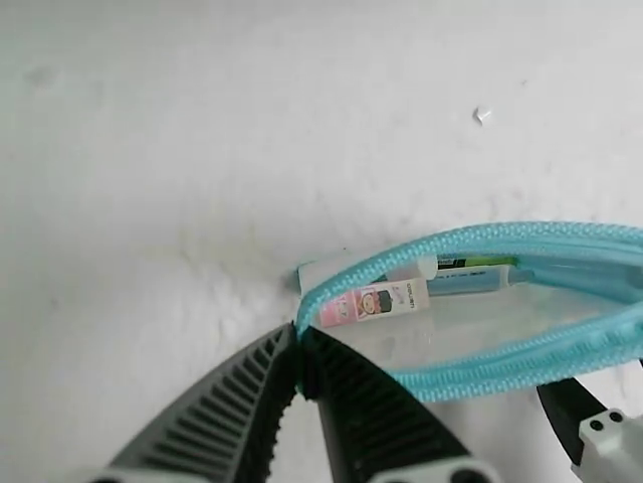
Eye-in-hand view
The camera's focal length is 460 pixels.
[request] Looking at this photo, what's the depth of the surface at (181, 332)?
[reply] 299 mm
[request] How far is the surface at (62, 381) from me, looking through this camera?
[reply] 293 mm
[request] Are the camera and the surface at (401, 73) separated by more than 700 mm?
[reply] No
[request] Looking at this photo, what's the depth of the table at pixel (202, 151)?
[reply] 314 mm
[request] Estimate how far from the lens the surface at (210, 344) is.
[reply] 298 mm
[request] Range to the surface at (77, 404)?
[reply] 291 mm
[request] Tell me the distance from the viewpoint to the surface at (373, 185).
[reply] 313 mm
